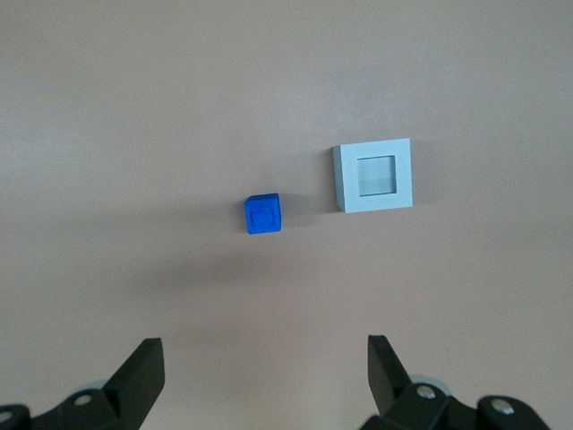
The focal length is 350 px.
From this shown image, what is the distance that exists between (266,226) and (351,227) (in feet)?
0.495

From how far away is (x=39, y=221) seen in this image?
53.7cm

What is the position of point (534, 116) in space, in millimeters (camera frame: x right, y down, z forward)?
(367, -150, 515)

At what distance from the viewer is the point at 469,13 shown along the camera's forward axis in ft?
1.609

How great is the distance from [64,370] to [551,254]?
83.5cm

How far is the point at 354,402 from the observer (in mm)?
600

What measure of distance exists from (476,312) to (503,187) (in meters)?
0.209

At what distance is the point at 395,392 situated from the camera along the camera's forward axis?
104 millimetres

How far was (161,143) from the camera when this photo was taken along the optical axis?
0.520m

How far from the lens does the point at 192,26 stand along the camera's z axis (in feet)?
1.609

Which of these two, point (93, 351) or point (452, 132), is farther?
point (93, 351)

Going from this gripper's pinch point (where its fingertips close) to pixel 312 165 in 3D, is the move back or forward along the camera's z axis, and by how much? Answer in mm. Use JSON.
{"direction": "forward", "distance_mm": 372}

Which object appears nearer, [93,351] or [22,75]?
[22,75]

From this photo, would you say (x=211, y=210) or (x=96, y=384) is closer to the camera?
(x=211, y=210)

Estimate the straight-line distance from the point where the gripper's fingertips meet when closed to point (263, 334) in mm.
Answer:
446

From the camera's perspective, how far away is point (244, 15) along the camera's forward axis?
19.23 inches

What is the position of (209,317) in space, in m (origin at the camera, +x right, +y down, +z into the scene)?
(-0.133, 0.168, 0.569)

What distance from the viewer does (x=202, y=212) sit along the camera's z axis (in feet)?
1.768

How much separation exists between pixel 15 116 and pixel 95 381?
1.463 ft

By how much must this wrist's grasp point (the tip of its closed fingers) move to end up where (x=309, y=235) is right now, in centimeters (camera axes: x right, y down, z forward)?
(3.9, -2.2, 39.1)

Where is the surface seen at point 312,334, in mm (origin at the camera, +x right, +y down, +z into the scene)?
(36, 199, 576)

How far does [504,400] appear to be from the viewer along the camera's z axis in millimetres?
90

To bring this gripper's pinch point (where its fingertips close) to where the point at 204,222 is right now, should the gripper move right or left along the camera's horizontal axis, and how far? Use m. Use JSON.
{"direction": "left", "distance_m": 0.125}

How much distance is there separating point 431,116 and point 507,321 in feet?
1.198

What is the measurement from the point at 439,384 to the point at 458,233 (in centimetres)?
26.9
